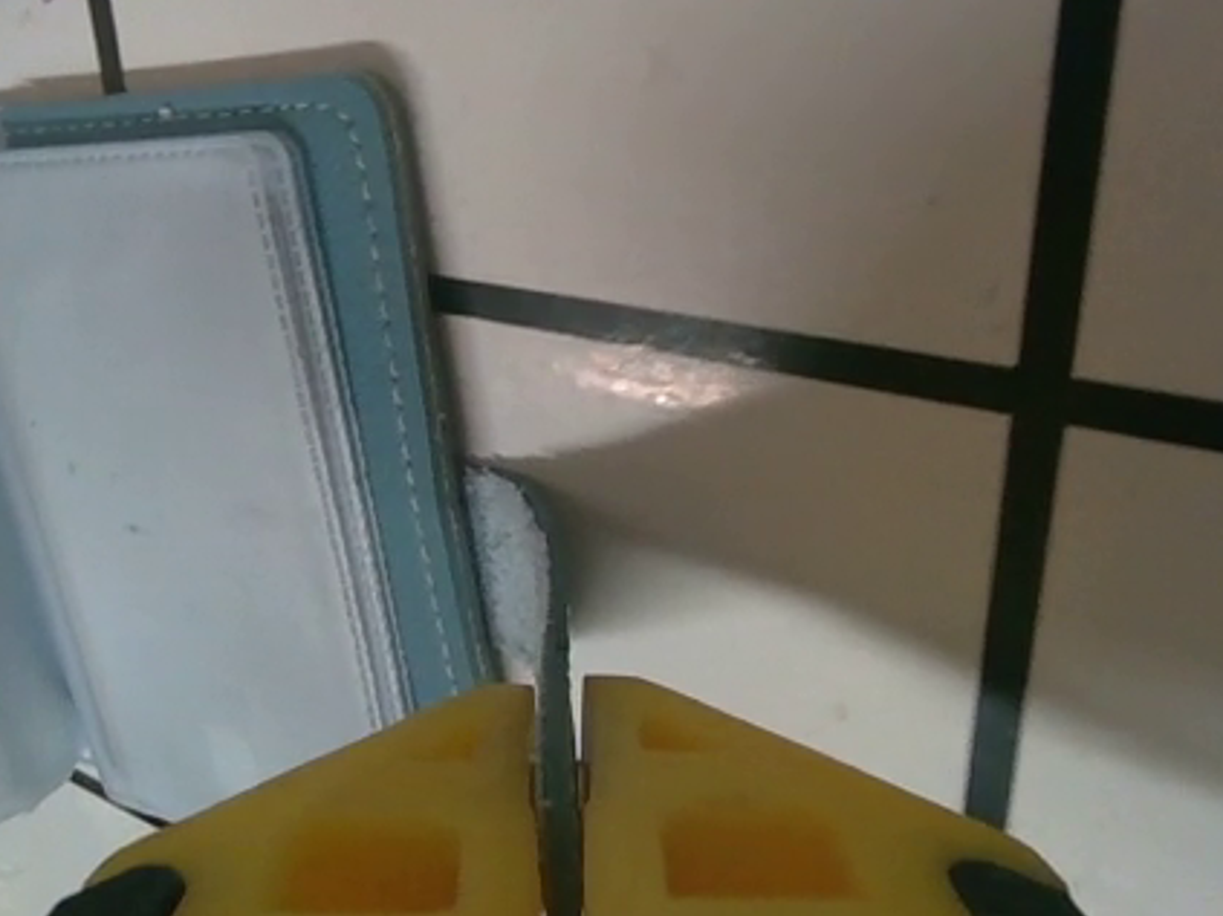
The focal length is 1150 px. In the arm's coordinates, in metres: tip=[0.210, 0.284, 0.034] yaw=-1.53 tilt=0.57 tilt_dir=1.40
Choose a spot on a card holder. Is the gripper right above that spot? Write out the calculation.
Card holder: at (41, 463)
Where the gripper would land: (683, 609)
Gap right in the picture ≈ -0.085 m
Gap up in the picture ≈ -0.001 m
Picture right, in the arm's axes = (cos(yaw), sin(yaw)) = (cos(-1.53), sin(-1.53)) = (0.041, -0.999)
Picture up, in the arm's axes = (-sin(yaw), cos(yaw)) = (0.999, 0.041)
Move = gap right × picture right + gap up × picture up = -0.085 × (0.041, -0.999) + (-0.001) × (0.999, 0.041) = (-0.004, 0.085) m
Target = tip + move = (0.210, 0.284) + (-0.004, 0.085) = (0.206, 0.369) m
Length of the move = √((-0.004)² + 0.085²) = 0.085 m
Lined up (within 0.02 m)? 0.085 ≥ 0.02, so no
